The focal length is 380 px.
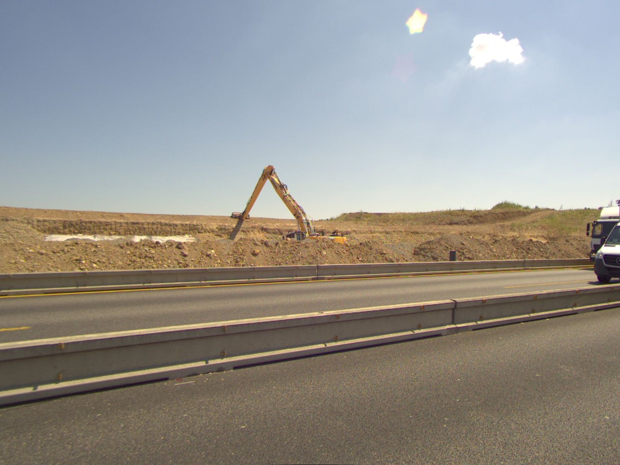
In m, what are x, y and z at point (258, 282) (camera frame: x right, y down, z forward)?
(-1.50, 1.40, 11.06)

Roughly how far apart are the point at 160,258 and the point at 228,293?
814 centimetres

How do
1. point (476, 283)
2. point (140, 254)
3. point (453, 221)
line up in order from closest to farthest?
1. point (476, 283)
2. point (140, 254)
3. point (453, 221)

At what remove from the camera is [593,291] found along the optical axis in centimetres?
841

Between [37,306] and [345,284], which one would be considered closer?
[37,306]

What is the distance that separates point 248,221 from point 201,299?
3480 centimetres

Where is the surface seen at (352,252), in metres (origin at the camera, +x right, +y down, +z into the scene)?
(2.31, 1.08, 20.75)

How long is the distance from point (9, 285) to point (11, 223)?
28476mm

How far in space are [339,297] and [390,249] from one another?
1432 centimetres

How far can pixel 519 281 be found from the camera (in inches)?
489

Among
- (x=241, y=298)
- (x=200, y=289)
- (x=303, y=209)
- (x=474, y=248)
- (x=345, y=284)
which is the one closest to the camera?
(x=241, y=298)

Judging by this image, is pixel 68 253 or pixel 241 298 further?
pixel 68 253

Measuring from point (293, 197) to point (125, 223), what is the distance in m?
16.2

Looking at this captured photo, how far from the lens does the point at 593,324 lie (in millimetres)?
6626

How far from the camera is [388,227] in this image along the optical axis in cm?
5197

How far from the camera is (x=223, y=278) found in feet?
37.5

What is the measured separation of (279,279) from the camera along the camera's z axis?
11982 mm

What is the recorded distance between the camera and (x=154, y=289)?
9814mm

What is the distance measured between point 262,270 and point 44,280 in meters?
5.64

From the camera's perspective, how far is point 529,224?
234 ft

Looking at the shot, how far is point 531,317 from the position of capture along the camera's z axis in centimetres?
701

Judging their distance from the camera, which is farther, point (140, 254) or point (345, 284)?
point (140, 254)

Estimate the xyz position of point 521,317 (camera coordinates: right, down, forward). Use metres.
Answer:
(3.87, 1.50, 6.89)
